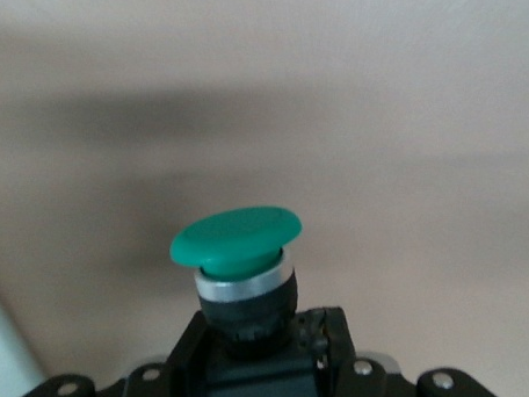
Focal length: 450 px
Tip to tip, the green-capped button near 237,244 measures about 4 centimeters.
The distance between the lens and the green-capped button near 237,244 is 12 centimeters.
